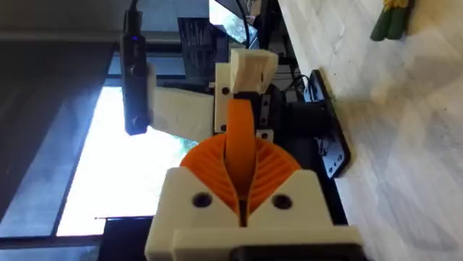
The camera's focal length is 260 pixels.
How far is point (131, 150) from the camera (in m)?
3.15
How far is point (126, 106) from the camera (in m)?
0.34
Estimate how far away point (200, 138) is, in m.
0.32
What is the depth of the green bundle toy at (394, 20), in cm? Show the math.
True size ≈ 2.8 cm
Opposite edges: (380, 15), (406, 25)
Size in the image = √((406 - 380)² + (25 - 15)²) = 28 px
Distance from the camera = focal length · true size / size in the image = 260 · 2.8 / 28 = 26.0 cm
